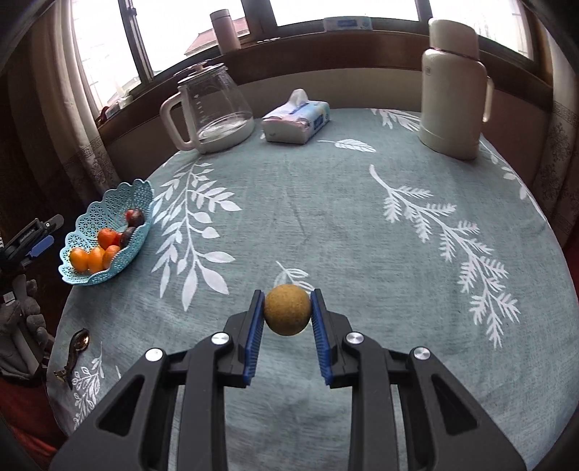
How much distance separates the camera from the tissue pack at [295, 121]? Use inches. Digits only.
14.0

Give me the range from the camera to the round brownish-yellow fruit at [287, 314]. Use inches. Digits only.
4.0

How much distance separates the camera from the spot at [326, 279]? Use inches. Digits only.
7.7

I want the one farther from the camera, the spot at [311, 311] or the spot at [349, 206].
spot at [349, 206]

